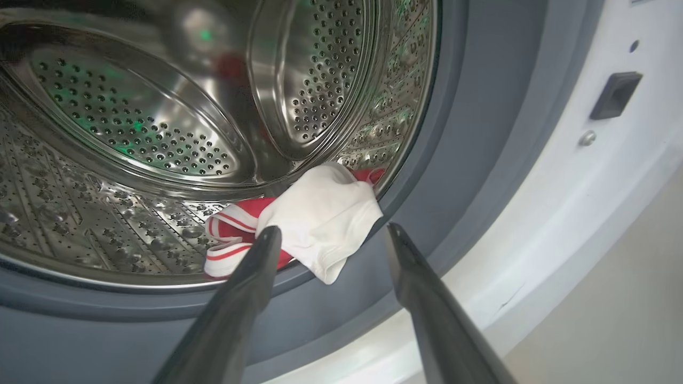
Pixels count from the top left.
(1) How far from the camera would you say the spot at 60,327 is? Give it in centimetres.
Solution: Around 15.5 centimeters.
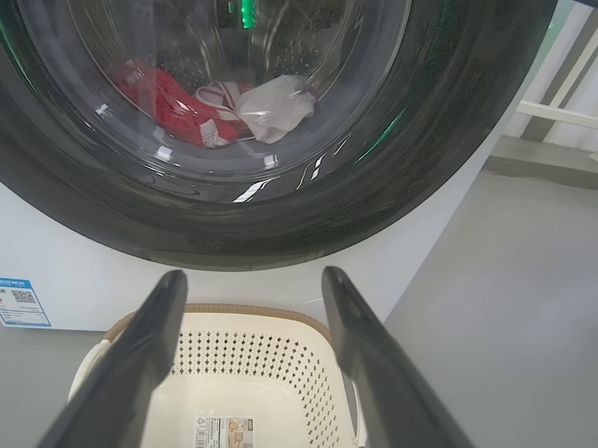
(2) How far from the camera would you say the clothes near 174,108 is? Give it in centimetres.
Solution: Around 39.0 centimeters.
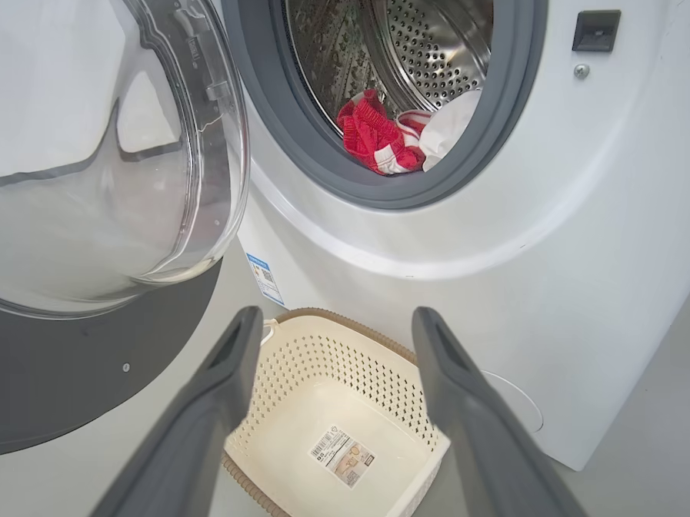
(3) How far from the camera would you say the clothes near 371,134 is? Give it in centimetres.
Solution: Around 49.0 centimeters.
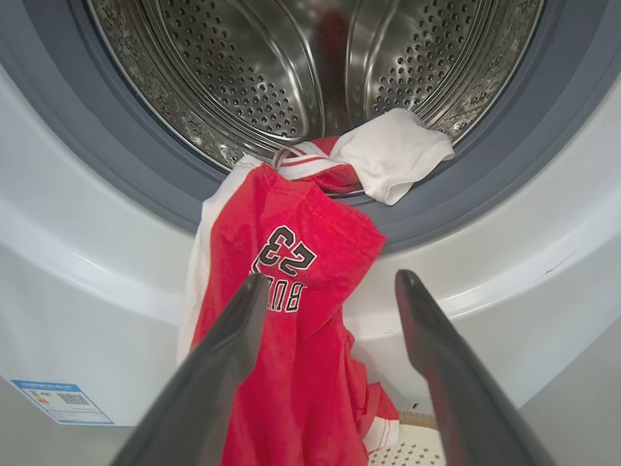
(4) How far from the camera would you say the blue label near 62,401 is? Give it in centimetres.
Solution: Around 36.5 centimeters.
